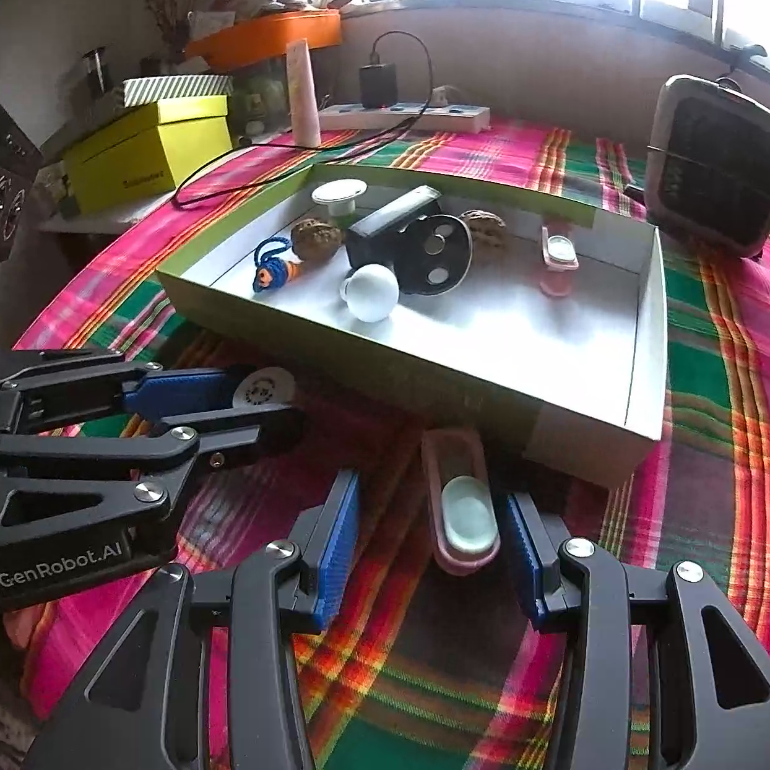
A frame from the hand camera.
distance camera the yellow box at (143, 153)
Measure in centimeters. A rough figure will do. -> ~32 centimeters
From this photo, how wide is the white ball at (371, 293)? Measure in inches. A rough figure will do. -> ~1 inch
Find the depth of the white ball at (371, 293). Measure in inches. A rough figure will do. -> ~6 inches
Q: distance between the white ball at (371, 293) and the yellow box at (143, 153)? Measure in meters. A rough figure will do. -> ~0.45 meters
